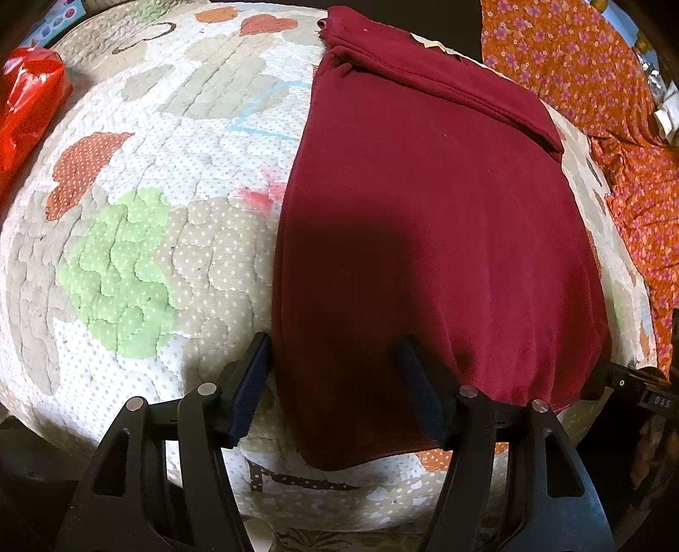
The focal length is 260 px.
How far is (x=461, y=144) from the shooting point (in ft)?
0.635

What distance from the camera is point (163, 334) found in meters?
0.104

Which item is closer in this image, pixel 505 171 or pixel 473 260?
pixel 473 260

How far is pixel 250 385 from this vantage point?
84mm

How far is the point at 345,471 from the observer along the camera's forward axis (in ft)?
0.364

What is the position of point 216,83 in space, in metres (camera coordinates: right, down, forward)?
(-0.112, -0.183, 0.176)

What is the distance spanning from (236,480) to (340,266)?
0.400 feet

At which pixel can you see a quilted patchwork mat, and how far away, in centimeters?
(149, 212), 12.1 centimeters

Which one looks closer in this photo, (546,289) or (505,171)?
(546,289)

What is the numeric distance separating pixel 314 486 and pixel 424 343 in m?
0.096

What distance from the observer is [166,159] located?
0.137 m

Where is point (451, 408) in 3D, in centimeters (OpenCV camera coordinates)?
(3.6, 4.0, 6.8)

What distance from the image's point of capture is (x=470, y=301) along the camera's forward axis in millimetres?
138

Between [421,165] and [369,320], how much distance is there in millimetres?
122

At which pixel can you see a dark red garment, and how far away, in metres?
(425, 212), 0.152 metres

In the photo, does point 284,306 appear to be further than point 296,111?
No

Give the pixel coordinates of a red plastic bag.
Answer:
(26,106)

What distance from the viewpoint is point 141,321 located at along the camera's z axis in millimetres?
102

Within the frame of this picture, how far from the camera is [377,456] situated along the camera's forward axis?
0.099m

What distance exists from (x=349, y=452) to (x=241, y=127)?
0.213 meters

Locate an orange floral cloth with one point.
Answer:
[615, 106]
